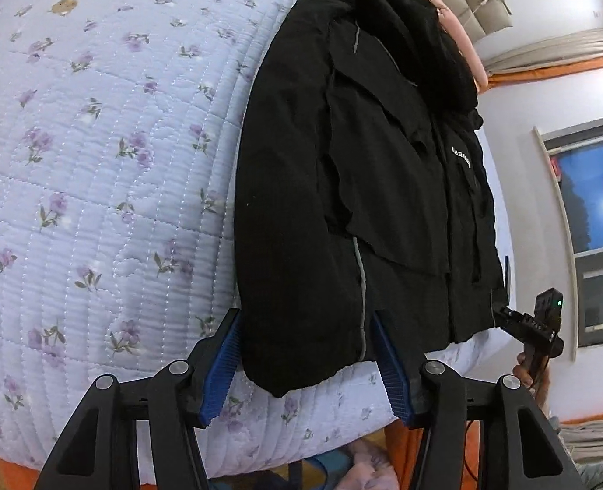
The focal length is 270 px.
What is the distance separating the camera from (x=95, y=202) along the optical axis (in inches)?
3.78

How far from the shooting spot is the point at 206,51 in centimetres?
14.0

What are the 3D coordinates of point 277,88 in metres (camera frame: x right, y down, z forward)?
(-0.016, -0.096, 0.146)

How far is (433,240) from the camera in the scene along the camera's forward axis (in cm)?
23.9

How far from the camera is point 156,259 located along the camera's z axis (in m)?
0.114

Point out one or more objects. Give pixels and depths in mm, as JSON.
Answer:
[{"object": "bed", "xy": [98, 155], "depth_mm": 97}, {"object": "black hooded jacket", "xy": [361, 190], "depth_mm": 183}]

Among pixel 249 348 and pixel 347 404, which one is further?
pixel 347 404

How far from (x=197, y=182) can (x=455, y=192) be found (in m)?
0.319

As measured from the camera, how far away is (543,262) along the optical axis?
1.300 m

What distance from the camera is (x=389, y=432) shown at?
16.03 inches

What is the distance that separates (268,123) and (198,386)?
0.130 metres

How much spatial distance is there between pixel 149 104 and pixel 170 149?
3.1 centimetres

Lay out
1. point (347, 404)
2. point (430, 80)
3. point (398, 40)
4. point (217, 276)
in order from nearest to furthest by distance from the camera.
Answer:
point (217, 276) < point (347, 404) < point (398, 40) < point (430, 80)

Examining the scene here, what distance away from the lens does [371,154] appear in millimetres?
188

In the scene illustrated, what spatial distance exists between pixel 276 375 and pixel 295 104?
15.3 centimetres

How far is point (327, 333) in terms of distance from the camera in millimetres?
128

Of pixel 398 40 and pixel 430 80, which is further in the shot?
pixel 430 80

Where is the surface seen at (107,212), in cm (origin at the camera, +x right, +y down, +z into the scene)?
(-8.9, -1.4, 10.0)
